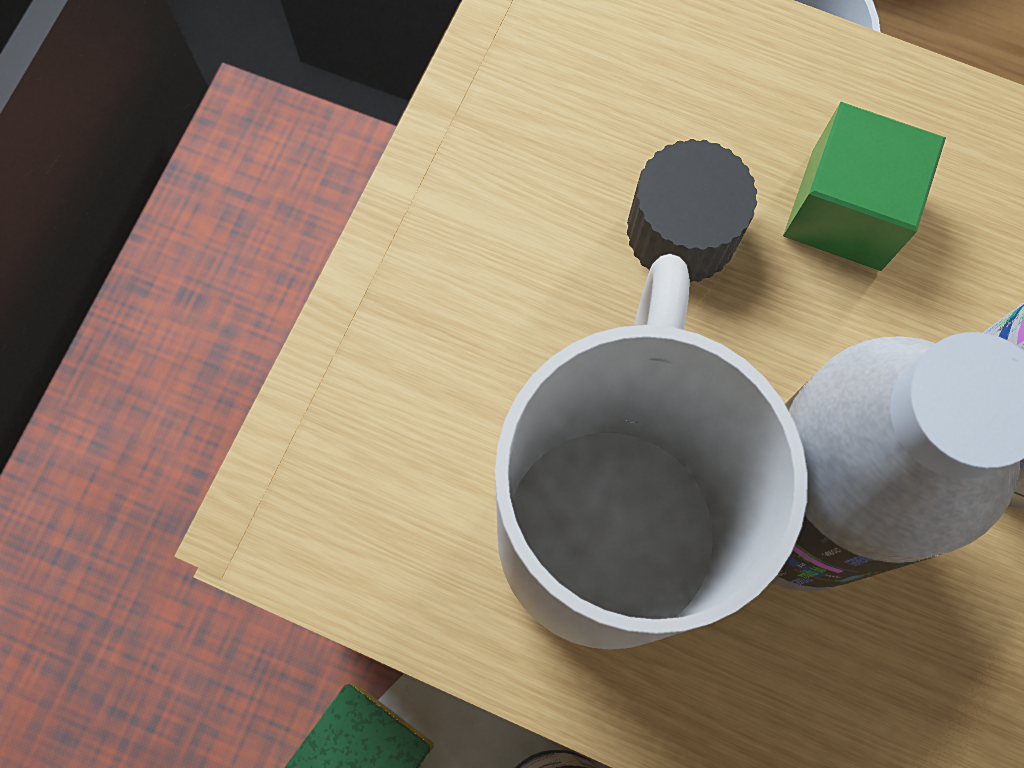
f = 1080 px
How far into the scene is the bottle @ 904,454, counting from the camera?
[A] 24.5 centimetres
[B] 52.0 centimetres

A

Relative to the camera, is the cap @ 692,207 nearer than the spot at 372,706?
[A] No
[B] Yes

B

Guess how far the mug @ 646,480 is from the lens.
[A] 16.7 centimetres
[B] 36.6 centimetres

B

Pick the farther one: the spot at 366,736 or the spot at 614,757.
[A] the spot at 614,757
[B] the spot at 366,736

B

How far back from the lens is the spot at 867,624?
[A] 23.0 centimetres
[B] 14.7 centimetres
[C] 35.8 centimetres

C

